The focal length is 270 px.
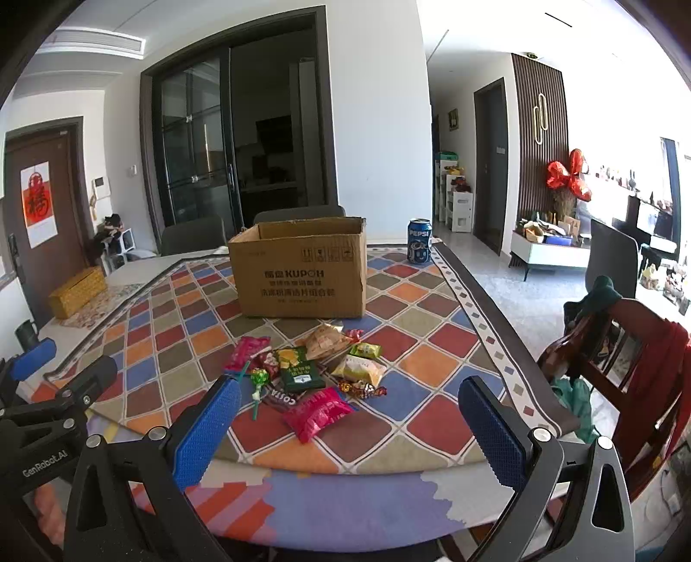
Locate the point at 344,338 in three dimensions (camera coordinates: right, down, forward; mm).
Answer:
(-6, 54, 354)

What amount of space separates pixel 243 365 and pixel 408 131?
1546 millimetres

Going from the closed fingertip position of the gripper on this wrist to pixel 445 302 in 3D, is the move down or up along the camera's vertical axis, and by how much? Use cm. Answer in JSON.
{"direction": "up", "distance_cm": 2.8}

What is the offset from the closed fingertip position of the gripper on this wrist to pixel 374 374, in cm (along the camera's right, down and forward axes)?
(3.0, 5.8, 19.1)

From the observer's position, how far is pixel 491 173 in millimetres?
2800

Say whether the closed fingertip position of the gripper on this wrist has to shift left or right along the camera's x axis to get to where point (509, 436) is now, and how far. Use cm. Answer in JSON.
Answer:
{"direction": "right", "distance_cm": 4.9}

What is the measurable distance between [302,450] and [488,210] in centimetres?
365.4

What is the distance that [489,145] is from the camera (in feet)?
8.891

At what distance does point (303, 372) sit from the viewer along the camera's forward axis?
319 millimetres

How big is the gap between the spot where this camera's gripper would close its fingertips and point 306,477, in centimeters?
16.7

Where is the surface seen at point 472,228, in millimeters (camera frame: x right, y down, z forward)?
(1769, -988, 3450)

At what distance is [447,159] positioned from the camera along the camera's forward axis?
11.796 ft

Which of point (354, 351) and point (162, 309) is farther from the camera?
point (162, 309)

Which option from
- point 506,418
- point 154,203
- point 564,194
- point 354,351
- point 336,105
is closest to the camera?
point 506,418

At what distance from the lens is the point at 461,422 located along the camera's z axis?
9.98 inches

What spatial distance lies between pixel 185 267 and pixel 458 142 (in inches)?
163.40

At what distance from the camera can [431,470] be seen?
21.0cm

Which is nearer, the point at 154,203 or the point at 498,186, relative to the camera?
the point at 154,203

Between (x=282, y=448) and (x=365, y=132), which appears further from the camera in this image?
(x=365, y=132)

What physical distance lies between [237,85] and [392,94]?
130.5cm

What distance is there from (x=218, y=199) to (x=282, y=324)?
1705 millimetres

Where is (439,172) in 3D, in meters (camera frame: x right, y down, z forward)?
(1.404, -1.938, 3.645)

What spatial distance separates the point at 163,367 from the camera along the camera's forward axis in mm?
357

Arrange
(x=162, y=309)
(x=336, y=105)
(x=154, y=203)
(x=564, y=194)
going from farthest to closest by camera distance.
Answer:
(x=564, y=194) > (x=154, y=203) > (x=336, y=105) > (x=162, y=309)

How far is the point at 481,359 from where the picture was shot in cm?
34.5

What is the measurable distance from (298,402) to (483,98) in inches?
151.68

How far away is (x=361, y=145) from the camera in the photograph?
4.577 feet
